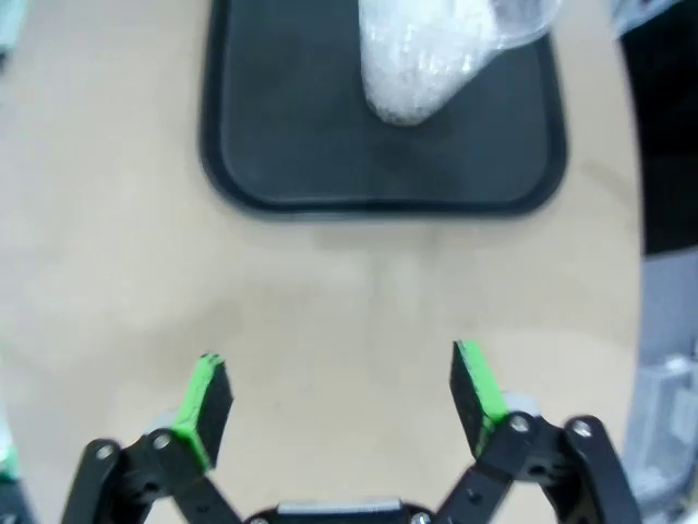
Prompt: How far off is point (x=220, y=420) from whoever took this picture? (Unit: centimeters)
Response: Depth: 11.7 cm.

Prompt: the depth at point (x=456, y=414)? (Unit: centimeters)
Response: About 24.8 cm from the camera.

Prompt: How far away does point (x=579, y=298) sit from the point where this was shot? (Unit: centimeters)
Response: Depth: 25.4 cm.

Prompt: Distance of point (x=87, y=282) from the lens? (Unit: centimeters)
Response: 26.2 cm.

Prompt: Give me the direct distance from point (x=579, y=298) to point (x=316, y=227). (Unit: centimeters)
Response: I get 19.4 cm.

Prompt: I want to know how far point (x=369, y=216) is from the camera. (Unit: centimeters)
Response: Roughly 26.0 cm from the viewpoint.

